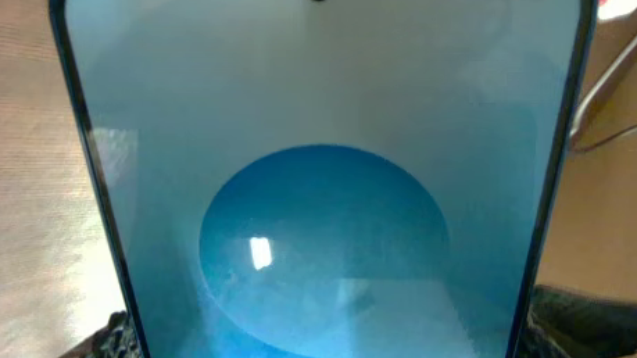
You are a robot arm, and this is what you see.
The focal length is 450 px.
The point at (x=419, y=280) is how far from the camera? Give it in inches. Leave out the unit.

3.3

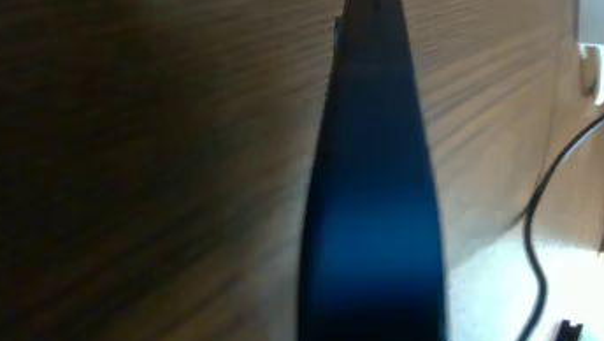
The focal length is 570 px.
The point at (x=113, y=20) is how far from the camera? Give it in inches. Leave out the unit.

3.6

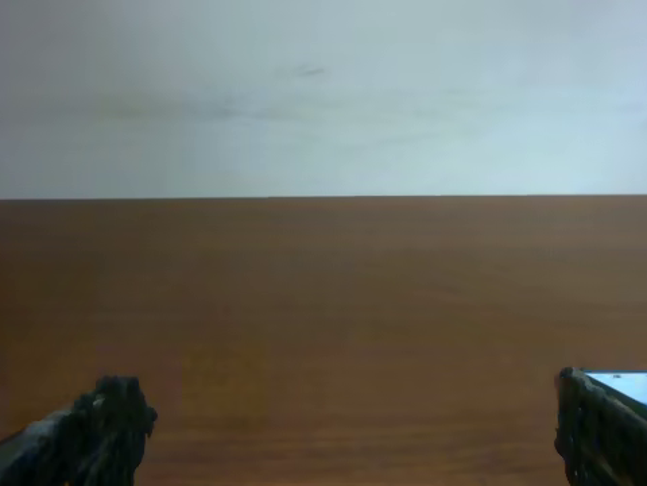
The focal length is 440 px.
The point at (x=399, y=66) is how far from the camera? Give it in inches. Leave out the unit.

21.1

